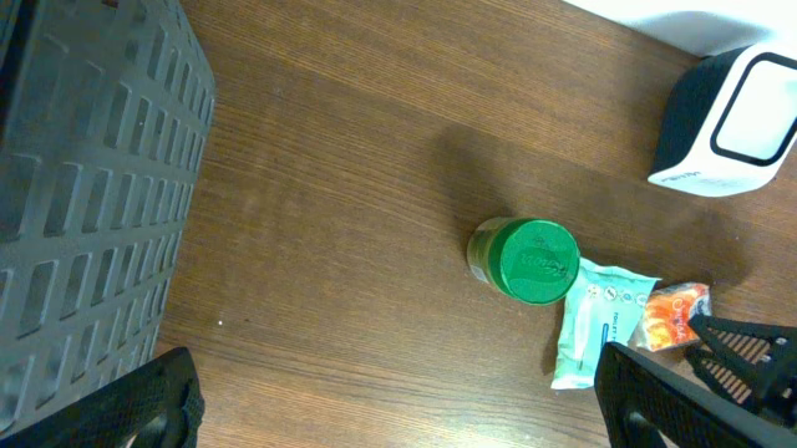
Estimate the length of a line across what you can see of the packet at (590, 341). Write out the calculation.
True span ~ 12.7 cm
Edges: (571, 388), (620, 268)
Apparent span = sqrt((620 - 571)**2 + (388 - 268)**2) = 130 px
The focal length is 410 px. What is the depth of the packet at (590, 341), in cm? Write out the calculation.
Depth = focal length * true span / apparent span = 410 * 12.7 / 130 = 40.1 cm
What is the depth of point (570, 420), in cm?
40.8
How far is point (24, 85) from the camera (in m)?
0.114
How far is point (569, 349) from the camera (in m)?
0.392
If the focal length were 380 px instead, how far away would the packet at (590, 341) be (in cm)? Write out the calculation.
Depth = focal length * true span / apparent span = 380 * 12.7 / 130 = 37.1 cm
